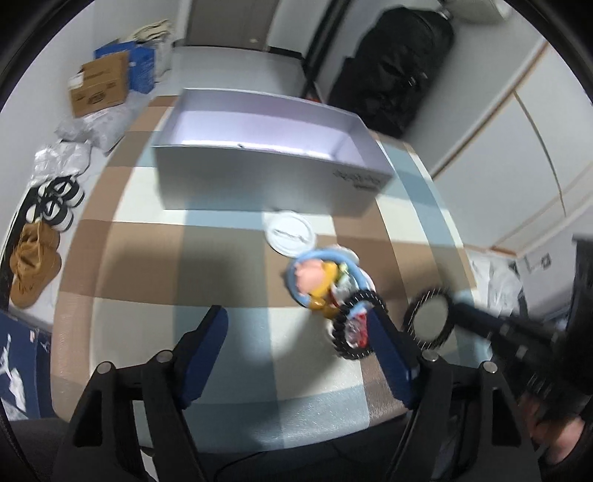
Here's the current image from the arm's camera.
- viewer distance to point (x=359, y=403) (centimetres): 13.2
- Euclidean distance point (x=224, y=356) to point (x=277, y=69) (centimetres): 198.0
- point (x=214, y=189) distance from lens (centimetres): 15.1
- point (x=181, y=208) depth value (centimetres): 16.0
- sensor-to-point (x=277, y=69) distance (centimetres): 138.2
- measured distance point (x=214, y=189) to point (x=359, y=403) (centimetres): 18.4
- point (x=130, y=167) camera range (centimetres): 16.2
